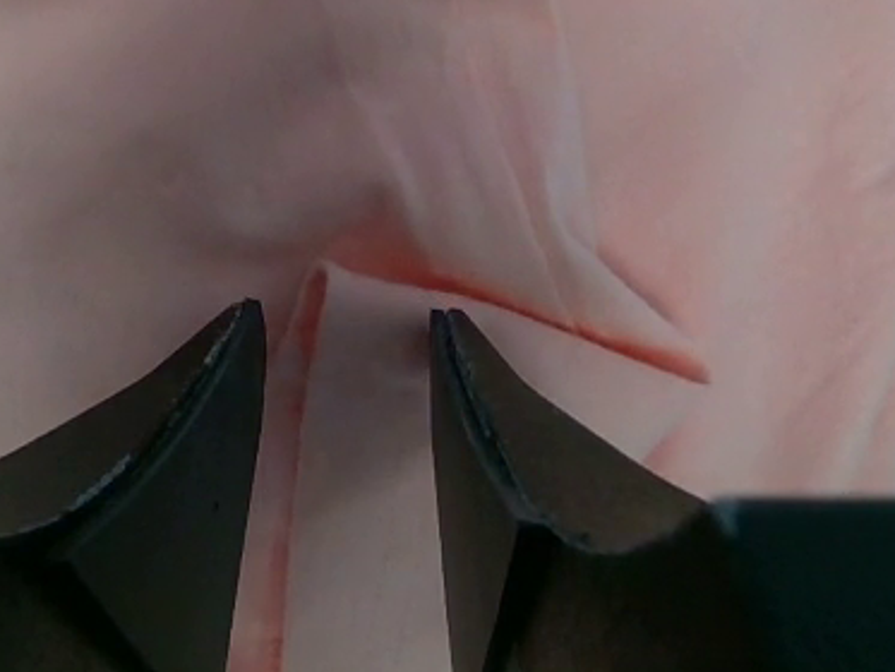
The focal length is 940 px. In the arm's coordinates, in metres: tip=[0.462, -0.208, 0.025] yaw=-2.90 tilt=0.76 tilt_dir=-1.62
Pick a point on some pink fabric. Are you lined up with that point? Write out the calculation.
Pink fabric: pixel (658, 1)
Spot straight below the gripper: (336, 315)
Error right in the picture ~ 0.058 m
Error up in the picture ~ 0.053 m
Picture right, in the arm's axes = (cos(yaw), sin(yaw)) = (cos(-2.90), sin(-2.90)) = (-0.971, -0.239)
Picture up, in the arm's axes = (-sin(yaw), cos(yaw)) = (0.239, -0.971)
Move = error right * picture right + error up * picture up = 0.058 * (-0.971, -0.239) + 0.053 * (0.239, -0.971) = (-0.044, -0.065) m
New position = tip + move = (0.462, -0.208) + (-0.044, -0.065) = (0.418, -0.273) m
Length of the move = sqrt((-0.044)**2 + (-0.065)**2) = 0.078 m
Lined up (within 0.02 m)? 0.078 >= 0.02, so no
